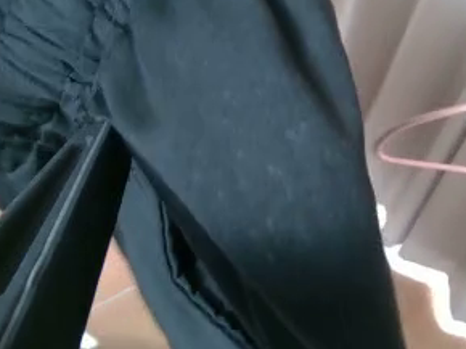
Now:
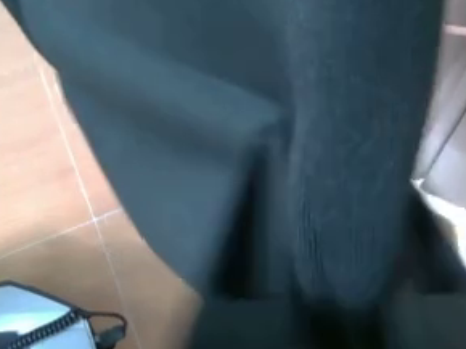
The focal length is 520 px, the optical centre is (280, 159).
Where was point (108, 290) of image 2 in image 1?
out of view
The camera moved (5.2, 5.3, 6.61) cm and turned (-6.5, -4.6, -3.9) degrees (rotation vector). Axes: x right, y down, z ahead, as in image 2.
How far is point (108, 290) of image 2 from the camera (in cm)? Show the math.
In image 1: out of view, so can't triangulate
Estimated depth ≈ 113.7 cm
